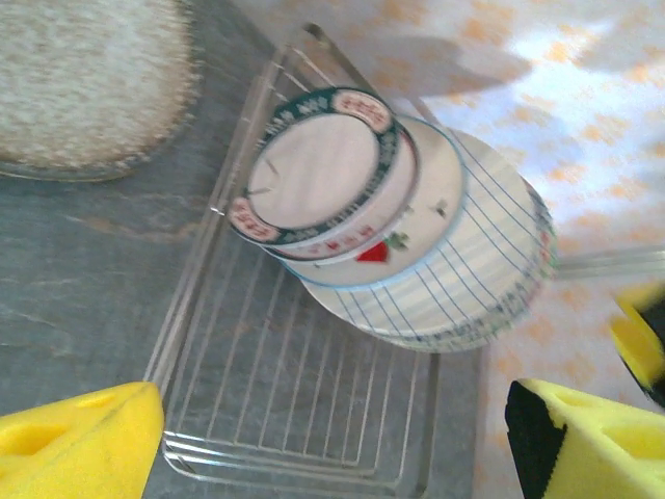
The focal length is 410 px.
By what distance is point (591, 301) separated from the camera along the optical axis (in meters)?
0.777

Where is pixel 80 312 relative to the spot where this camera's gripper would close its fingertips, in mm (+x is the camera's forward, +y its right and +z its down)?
(220, -192, 13)

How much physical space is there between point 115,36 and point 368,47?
0.280 m

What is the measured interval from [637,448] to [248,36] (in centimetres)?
52.0

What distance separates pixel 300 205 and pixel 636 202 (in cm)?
57.3

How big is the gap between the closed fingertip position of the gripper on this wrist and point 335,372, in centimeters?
42.8

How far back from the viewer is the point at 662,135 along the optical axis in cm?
51.3

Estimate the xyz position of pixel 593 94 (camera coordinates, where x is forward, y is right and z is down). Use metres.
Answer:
(0.482, 0.318, -0.186)

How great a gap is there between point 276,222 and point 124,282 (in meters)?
0.137

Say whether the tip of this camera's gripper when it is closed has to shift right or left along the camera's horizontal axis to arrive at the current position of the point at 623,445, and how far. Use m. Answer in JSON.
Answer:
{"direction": "right", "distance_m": 0.050}

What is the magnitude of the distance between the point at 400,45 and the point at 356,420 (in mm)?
464

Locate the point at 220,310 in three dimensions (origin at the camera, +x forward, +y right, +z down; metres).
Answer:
(0.403, -0.105, 0.059)

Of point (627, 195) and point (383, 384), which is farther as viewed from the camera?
point (627, 195)

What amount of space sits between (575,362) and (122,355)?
765mm

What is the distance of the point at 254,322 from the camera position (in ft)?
1.406

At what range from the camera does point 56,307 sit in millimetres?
303

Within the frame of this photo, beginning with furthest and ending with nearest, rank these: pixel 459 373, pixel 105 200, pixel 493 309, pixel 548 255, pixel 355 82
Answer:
pixel 459 373
pixel 355 82
pixel 548 255
pixel 493 309
pixel 105 200

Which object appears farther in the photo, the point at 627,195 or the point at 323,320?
the point at 627,195

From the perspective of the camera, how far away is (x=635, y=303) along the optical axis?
0.329 m

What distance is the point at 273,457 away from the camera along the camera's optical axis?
1.386 ft

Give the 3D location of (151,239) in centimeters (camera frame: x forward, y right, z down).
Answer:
(36.2, -15.7, -1.0)

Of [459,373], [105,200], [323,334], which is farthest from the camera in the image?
[459,373]

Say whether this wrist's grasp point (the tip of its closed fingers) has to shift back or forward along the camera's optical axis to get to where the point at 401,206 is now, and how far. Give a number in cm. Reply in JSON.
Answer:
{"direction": "forward", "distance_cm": 25.9}

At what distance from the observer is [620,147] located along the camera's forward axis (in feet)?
1.784

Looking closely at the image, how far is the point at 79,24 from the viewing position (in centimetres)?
32.1

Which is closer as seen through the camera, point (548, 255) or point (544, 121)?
point (548, 255)

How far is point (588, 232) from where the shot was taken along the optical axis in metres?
0.727
